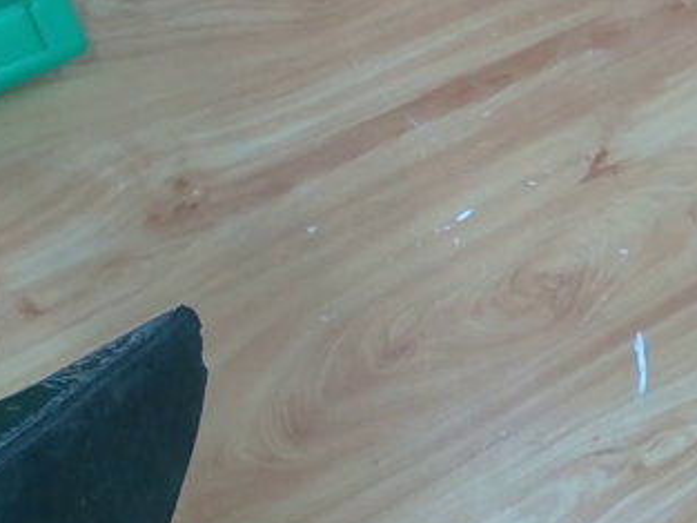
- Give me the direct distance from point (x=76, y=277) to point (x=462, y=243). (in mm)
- 163 millimeters
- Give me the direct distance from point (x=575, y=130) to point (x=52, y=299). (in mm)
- 248 millimeters
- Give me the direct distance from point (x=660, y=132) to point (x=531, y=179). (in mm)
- 77 millimeters
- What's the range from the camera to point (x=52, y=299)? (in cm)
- 40.4 centimeters
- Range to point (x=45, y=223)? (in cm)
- 41.3 centimeters
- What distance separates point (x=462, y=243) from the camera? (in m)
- 0.435 meters
